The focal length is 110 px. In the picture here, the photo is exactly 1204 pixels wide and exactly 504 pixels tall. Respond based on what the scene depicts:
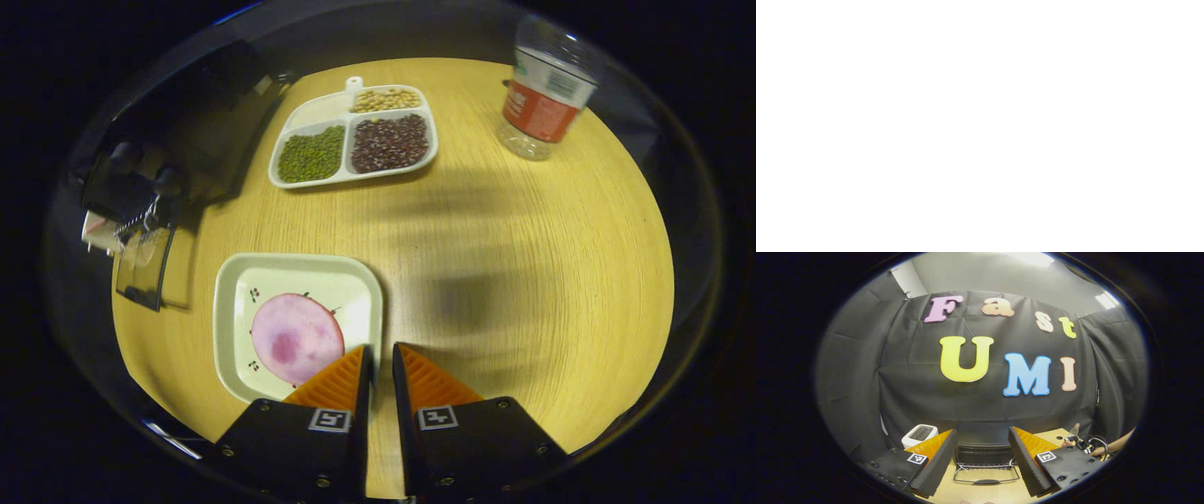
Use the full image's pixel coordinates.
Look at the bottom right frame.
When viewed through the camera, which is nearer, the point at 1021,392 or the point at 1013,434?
the point at 1013,434

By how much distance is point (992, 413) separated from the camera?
0.706 meters

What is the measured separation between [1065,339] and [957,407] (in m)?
1.087

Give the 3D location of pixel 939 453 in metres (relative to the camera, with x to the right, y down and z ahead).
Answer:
(-0.038, 0.078, 0.081)

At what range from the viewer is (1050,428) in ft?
2.382

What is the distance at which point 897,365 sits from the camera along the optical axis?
64.2cm

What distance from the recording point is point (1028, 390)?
71.4cm

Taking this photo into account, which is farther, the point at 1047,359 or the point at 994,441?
the point at 1047,359

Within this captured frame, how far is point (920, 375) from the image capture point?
66.5 cm

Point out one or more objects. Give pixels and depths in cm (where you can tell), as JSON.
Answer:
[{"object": "white toaster", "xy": [919, 433], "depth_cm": 45.2}, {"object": "black electric oven", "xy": [983, 449]}]

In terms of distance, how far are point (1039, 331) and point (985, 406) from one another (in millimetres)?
756

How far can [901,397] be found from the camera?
662mm

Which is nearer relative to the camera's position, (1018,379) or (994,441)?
(994,441)

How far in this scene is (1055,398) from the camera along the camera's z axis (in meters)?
0.713

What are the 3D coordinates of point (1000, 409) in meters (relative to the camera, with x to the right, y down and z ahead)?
(0.132, 0.208, 0.707)

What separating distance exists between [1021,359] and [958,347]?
423 mm

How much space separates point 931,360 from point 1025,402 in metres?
0.711

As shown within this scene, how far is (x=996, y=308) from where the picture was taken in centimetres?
69.7
